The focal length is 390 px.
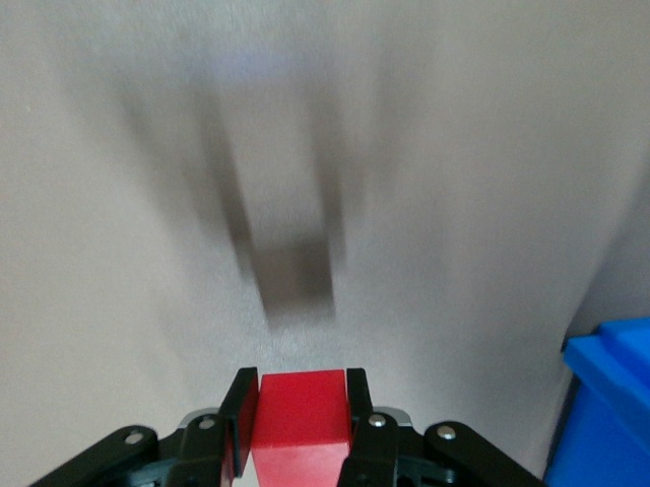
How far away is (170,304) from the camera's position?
190 mm

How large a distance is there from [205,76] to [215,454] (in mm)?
130

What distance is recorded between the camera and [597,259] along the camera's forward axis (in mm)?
216

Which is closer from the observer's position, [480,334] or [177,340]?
[177,340]

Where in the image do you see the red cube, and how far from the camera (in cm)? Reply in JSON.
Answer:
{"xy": [302, 415], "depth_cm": 13.9}

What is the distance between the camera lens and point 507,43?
16.0cm

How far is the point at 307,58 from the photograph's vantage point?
152 mm

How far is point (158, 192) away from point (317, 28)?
92mm

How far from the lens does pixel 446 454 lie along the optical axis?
99 mm

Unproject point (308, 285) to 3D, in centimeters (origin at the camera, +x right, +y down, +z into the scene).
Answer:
(-0.9, 2.0, 19.7)

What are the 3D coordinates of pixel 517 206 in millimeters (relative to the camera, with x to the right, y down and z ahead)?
(94, -19, 194)

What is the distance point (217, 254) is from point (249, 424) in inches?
3.05

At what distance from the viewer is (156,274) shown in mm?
183

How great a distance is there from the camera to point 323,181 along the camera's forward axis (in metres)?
0.174

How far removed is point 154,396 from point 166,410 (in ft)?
0.040

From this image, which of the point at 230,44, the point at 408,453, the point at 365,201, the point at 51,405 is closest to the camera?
the point at 408,453

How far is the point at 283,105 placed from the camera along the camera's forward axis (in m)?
0.159

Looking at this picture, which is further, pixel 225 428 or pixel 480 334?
pixel 480 334
